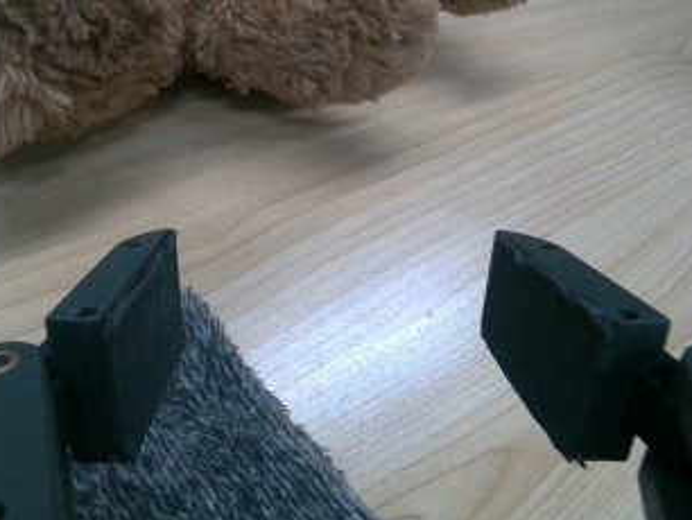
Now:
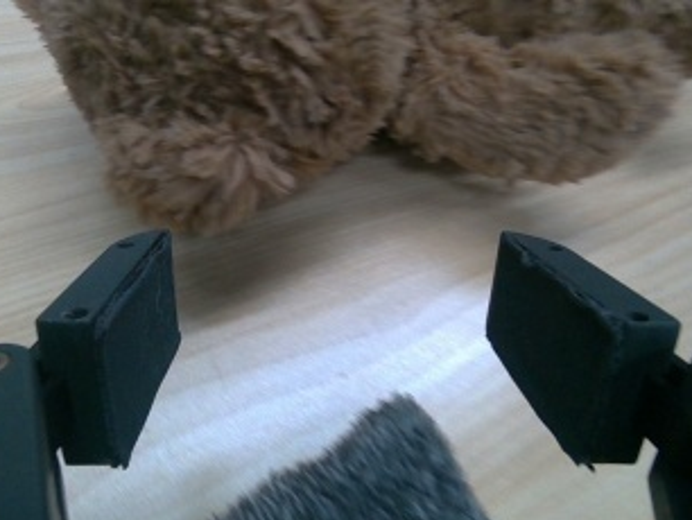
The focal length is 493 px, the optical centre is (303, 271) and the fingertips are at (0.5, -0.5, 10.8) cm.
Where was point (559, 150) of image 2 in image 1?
[341, 64]
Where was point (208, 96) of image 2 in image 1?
out of view
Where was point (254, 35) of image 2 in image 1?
out of view
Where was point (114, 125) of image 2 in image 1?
out of view
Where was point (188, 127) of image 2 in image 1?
out of view
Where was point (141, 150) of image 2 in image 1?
out of view
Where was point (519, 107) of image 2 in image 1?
[299, 27]
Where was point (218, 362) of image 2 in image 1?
[24, 288]
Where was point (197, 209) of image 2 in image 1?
out of view
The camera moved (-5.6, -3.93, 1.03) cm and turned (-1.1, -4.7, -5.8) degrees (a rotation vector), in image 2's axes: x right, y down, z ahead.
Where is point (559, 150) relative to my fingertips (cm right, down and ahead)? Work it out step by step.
Same point in image 1: (341, 64)
Lens distortion: small
With the camera's turn undone = (341, 64) rotated by (1.1, 4.7, 5.8) degrees = (404, 57)
Shift in x = 404 - 559 = -155 px
Pixels from centre = 404 - 303 = 101 px
Depth = (focal length × move right - pixels from centre × move ahead) / shift = (493 × (-5.6) - 101 × 1.03) / (-155) = (-2760.8 - 104.03) / (-155) = -2864.83 / (-155) = 18.5 cm
Right of the camera = (x - centre x) × depth / focal length = (559 - 303) × 18.5 / 493 = 9.6 cm
Down from the camera = (y - centre y) × depth / focal length = (150 - 271) × 18.5 / 493 = -4.5 cm
From the fingertips = (right, down, depth) - fingertips = (9.6, -4.5, 18.5) - (0.5, -0.5, 10.8) = (9.1, -4.0, 7.7) cm
Would closing now pinch that exact spot? no
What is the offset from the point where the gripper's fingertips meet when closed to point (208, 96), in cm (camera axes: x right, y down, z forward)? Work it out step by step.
Same point in image 1: out of view, so can't triangulate
Depth by eye ≈ 14.7 cm
Right of the camera = (x - centre x) × depth / focal length = (208 - 303) × 14.7 / 493 = -2.8 cm
Down from the camera = (y - centre y) × depth / focal length = (96 - 271) × 14.7 / 493 = -5.2 cm
From the fingertips = (right, down, depth) - fingertips = (-2.8, -5.2, 14.7) - (0.5, -0.5, 10.8) = (-3.3, -4.7, 3.9) cm
Would closing now pinch that exact spot? no
